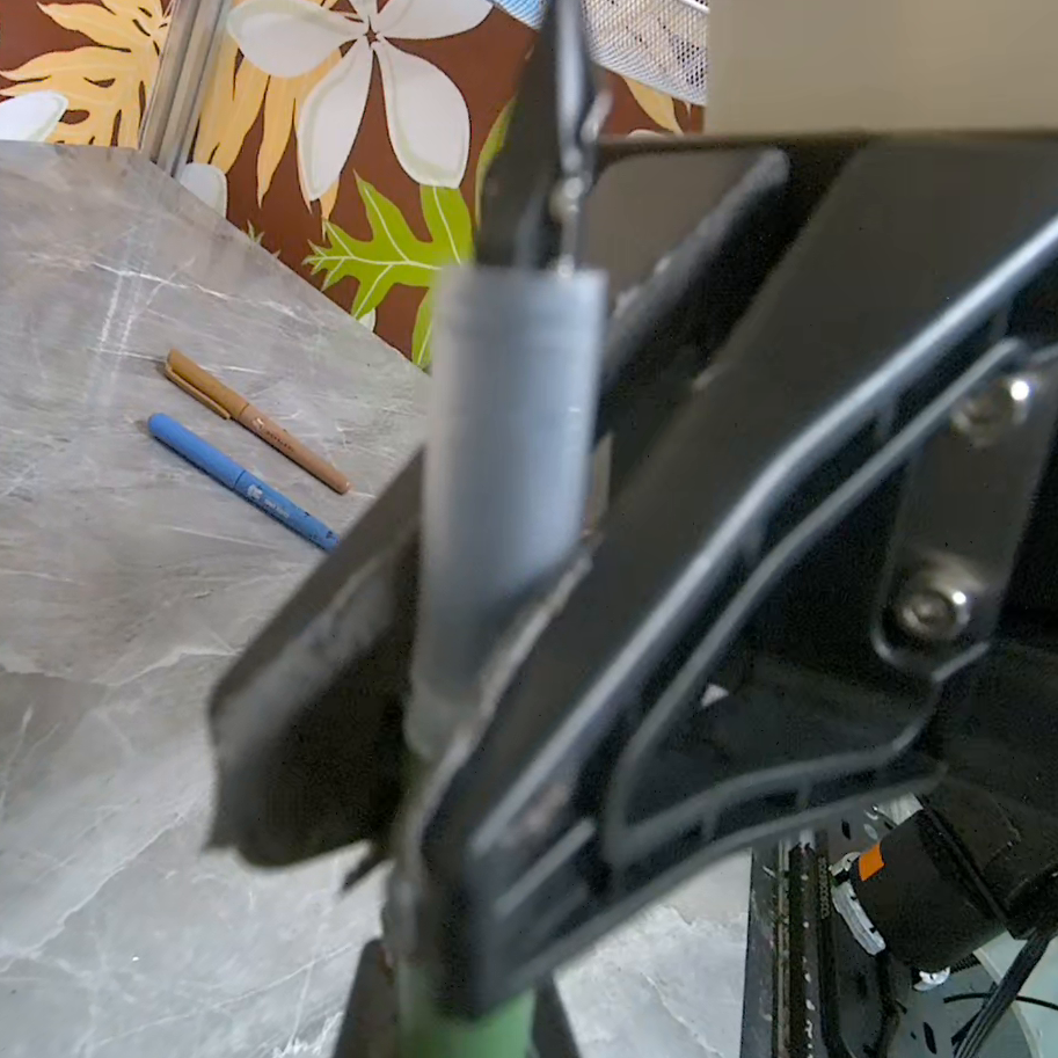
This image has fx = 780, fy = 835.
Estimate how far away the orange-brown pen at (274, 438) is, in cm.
47.6
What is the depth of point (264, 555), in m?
0.416
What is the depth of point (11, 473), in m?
0.367
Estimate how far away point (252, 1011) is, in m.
0.255
